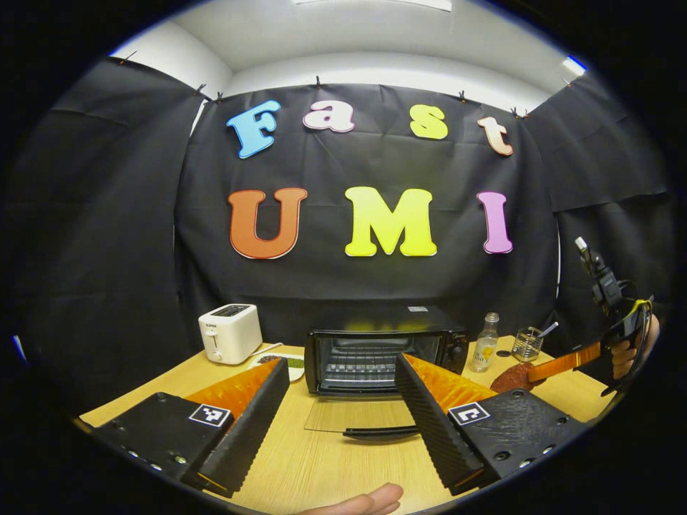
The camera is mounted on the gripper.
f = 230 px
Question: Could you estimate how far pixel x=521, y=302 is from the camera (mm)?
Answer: Its depth is about 792 mm.

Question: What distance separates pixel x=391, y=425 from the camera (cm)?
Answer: Its depth is about 31.8 cm.

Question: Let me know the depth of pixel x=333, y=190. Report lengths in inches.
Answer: That's 32.9 in.

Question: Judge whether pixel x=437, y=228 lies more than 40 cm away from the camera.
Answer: Yes.

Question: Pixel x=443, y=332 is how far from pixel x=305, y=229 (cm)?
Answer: Around 59.9 cm.

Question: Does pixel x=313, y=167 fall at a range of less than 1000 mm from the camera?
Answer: Yes.

